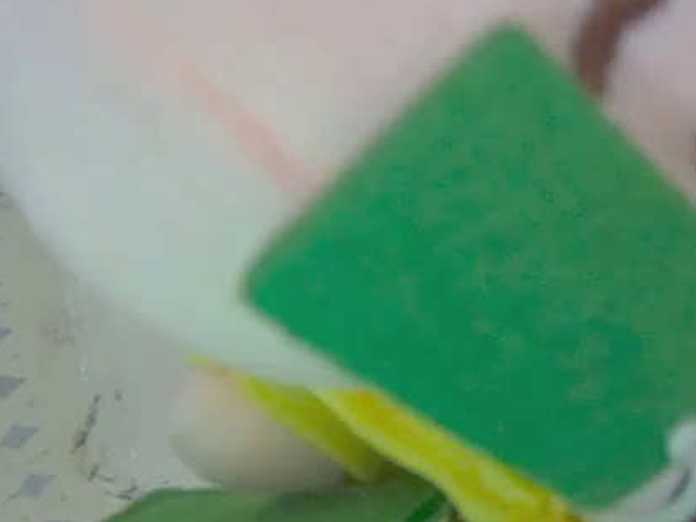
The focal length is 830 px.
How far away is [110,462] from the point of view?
0.239m

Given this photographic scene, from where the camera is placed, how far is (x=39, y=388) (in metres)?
0.226

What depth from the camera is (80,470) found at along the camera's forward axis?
0.758 feet

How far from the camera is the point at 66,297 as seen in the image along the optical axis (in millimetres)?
232

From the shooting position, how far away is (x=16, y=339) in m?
0.221
